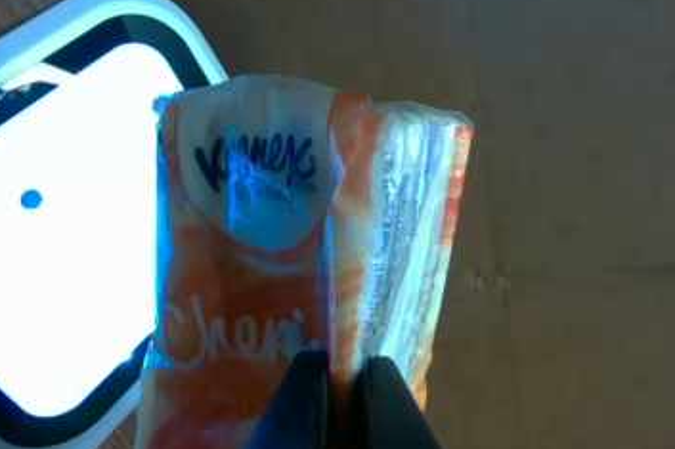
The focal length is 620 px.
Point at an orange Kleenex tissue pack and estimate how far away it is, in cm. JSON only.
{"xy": [312, 172], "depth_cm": 9.5}
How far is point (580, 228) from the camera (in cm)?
21.3
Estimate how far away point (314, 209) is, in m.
0.10
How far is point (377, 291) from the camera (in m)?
0.10
